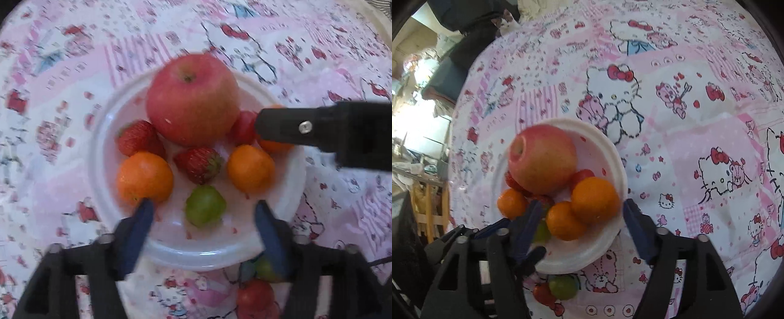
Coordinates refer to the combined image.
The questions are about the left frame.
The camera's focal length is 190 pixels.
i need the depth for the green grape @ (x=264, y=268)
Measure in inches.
I'd estimate 4.8 in.
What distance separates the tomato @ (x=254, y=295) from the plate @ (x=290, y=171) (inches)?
Looks like 4.4 in.
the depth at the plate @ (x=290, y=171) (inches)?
6.2 in.
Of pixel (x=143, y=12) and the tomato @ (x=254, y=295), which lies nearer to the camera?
The tomato @ (x=254, y=295).
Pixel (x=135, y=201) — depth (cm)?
About 13.3 cm from the camera.
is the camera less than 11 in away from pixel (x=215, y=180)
Yes.
